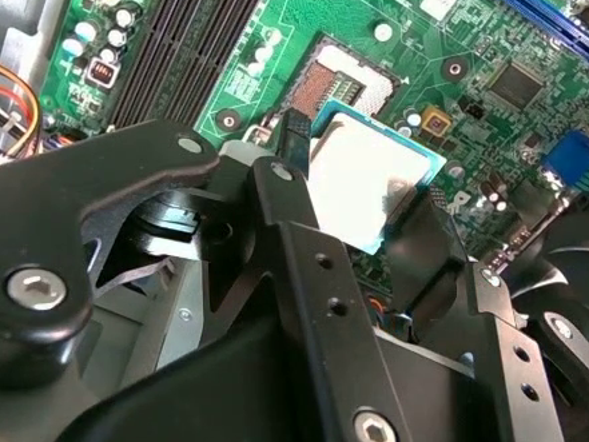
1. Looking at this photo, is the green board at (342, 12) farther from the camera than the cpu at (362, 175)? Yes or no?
yes
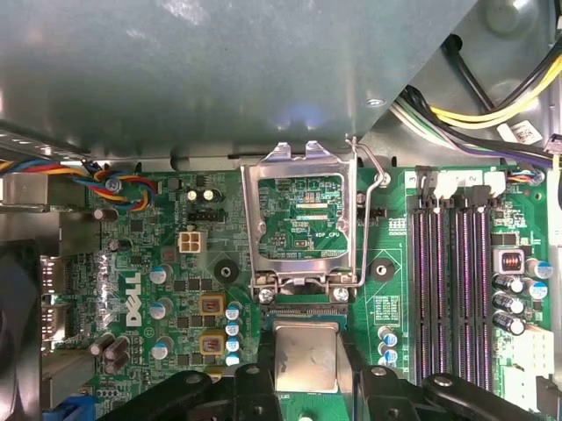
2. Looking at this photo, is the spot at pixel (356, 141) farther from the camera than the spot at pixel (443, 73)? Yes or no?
no
